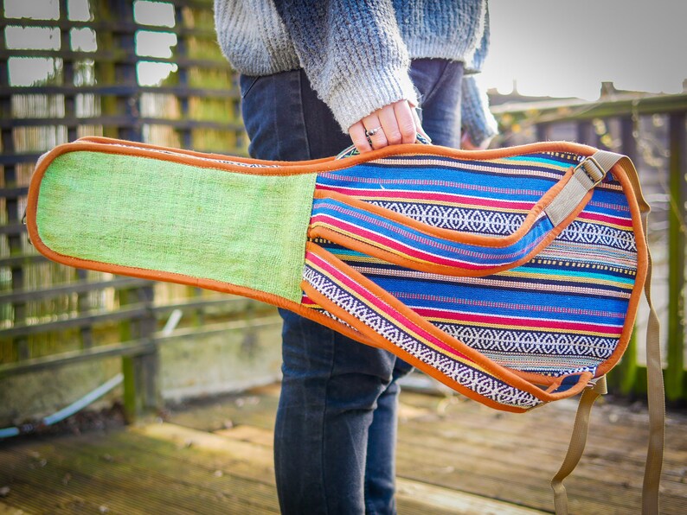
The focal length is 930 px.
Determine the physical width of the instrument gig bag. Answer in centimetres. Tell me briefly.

That'd be about 21.6 centimetres.

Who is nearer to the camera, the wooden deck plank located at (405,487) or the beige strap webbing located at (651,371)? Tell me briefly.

The nearer one is the beige strap webbing.

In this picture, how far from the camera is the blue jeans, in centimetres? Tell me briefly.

About 104.7 centimetres from the camera.

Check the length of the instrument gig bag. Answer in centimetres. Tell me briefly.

67.9 centimetres, roughly.

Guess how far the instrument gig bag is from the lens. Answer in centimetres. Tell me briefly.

Maybe 96.3 centimetres.

